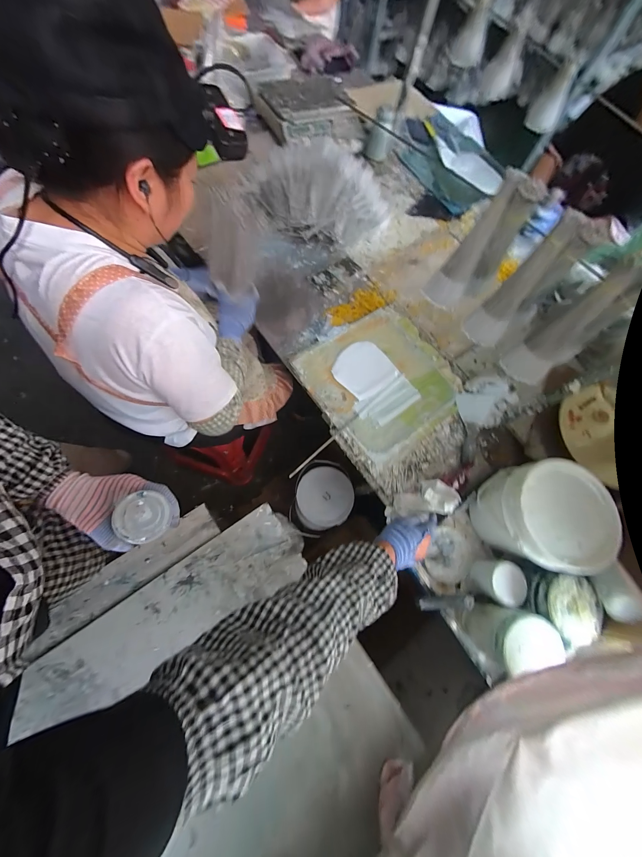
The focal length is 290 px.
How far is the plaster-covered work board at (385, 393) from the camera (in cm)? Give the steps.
Endpoints: (344, 331), (417, 434)
Physical size: about 34.6 cm
Size in the image = sqrt((417 - 344)^2 + (434 - 331)^2) = 126 px
Depth = focal length * physical size / size in the image = 290 * 34.6 / 126 = 79.6 cm
